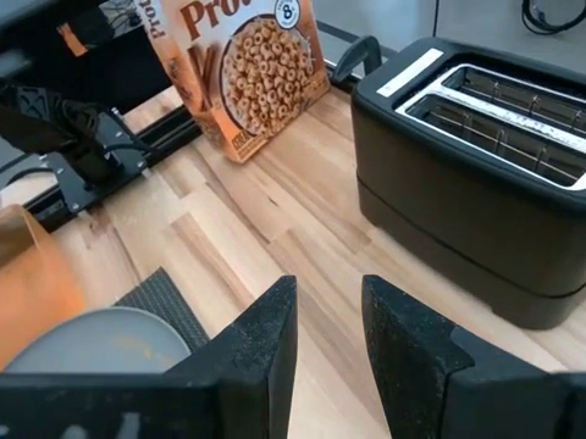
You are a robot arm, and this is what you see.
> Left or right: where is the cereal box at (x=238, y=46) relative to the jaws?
left
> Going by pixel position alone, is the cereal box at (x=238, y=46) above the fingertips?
yes
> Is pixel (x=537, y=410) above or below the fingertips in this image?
below
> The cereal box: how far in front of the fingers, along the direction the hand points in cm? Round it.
43cm
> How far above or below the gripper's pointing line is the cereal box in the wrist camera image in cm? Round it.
9cm up
